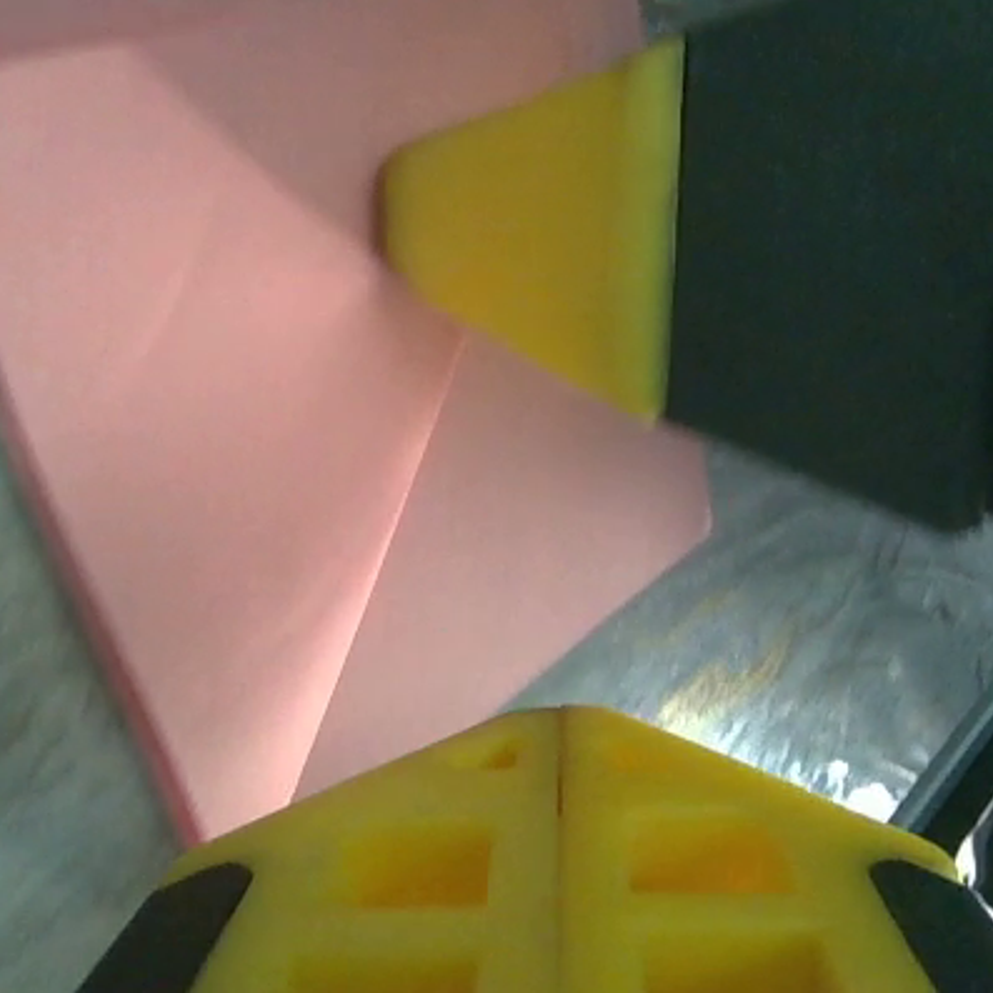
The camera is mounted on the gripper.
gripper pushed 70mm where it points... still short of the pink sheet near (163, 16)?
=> no
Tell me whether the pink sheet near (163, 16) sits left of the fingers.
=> yes
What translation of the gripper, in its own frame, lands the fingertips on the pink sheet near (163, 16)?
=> 38mm left, 64mm up and 31mm forward
